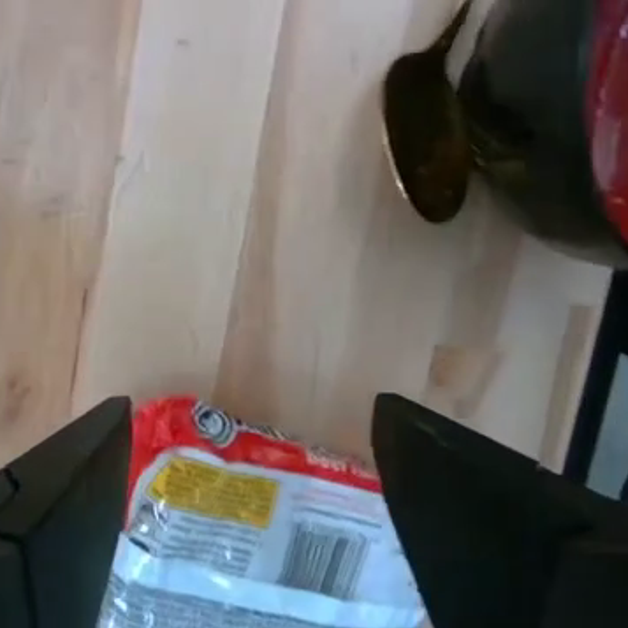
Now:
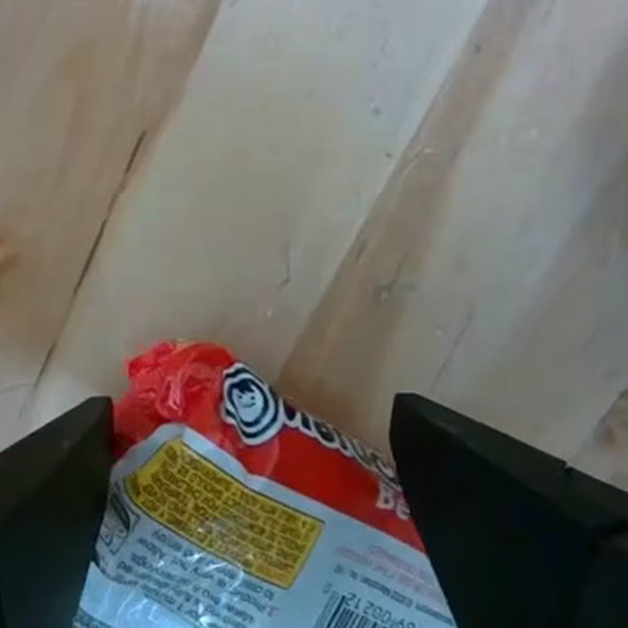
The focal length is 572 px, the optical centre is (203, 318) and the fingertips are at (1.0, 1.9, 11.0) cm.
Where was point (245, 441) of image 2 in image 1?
[218, 446]
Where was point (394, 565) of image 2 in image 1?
[328, 496]
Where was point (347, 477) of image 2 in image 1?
[285, 451]
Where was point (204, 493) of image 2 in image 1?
[204, 483]
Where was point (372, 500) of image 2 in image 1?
[304, 461]
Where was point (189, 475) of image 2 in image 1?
[191, 475]
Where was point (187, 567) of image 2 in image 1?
[204, 532]
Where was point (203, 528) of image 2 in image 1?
[208, 504]
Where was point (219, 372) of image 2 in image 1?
[189, 411]
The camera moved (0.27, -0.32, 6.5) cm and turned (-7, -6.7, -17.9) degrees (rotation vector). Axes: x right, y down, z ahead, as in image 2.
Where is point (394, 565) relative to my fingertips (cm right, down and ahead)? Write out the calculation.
Match in image 1: (328, 496)
Lens distortion: small
Corrected for the turn = (328, 496) rotated by (7, 6.7, 17.9) degrees = (343, 466)
Parallax in y = 466 - 565 = -99 px
Pixels from centre = 466 - 318 = 148 px
Depth = (focal length × move down - pixels from centre × move ahead) / parallax = (572 × (-0.32) - 148 × 6.5) / (-99) = (-183.04 - 962) / (-99) = -1145.04 / (-99) = 11.6 cm
Right of the camera = (x - centre x) × depth / focal length = (394 - 203) × 11.6 / 572 = 3.9 cm
Down from the camera = (y - centre y) × depth / focal length = (565 - 318) × 11.6 / 572 = 5.0 cm
Offset = (right, down, depth) - fingertips = (3.9, 5.0, 11.6) - (1.0, 1.9, 11.0) = (2.9, 3.1, 0.6) cm
Would closing now pinch that exact spot? no
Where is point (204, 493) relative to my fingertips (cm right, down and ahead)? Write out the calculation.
Match in image 1: (204, 483)
Lens distortion: small
Corrected for the turn = (204, 483) rotated by (7, 6.7, 17.9) degrees = (230, 414)
Parallax in y = 414 - 493 = -79 px
Pixels from centre = 414 - 318 = 96 px
Depth = (focal length × move down - pixels from centre × move ahead) / parallax = (572 × (-0.32) - 96 × 6.5) / (-79) = (-183.04 - 624) / (-79) = -807.04 / (-79) = 10.2 cm
Right of the camera = (x - centre x) × depth / focal length = (204 - 203) × 10.2 / 572 = 0.0 cm
Down from the camera = (y - centre y) × depth / focal length = (493 - 318) × 10.2 / 572 = 3.1 cm
Offset = (right, down, depth) - fingertips = (0.0, 3.1, 10.2) - (1.0, 1.9, 11.0) = (-1.0, 1.2, -0.8) cm
Would closing now pinch that exact spot? yes
